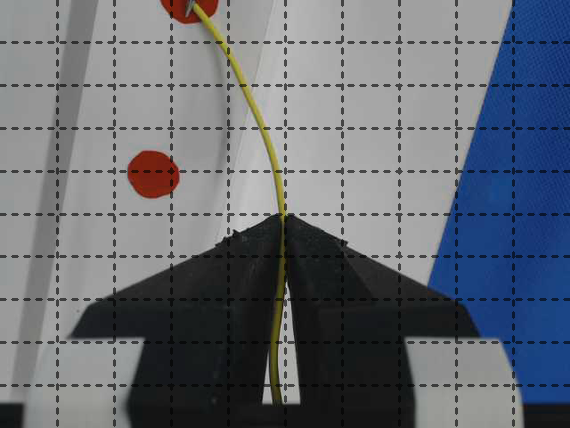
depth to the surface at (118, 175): 19 cm
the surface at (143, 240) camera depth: 20 cm
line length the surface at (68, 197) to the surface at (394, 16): 14 cm
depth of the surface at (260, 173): 22 cm
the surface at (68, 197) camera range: 19 cm
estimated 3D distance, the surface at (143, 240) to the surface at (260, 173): 5 cm
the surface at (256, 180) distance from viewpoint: 22 cm
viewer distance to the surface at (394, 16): 21 cm
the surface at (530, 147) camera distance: 23 cm
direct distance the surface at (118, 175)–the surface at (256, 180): 6 cm
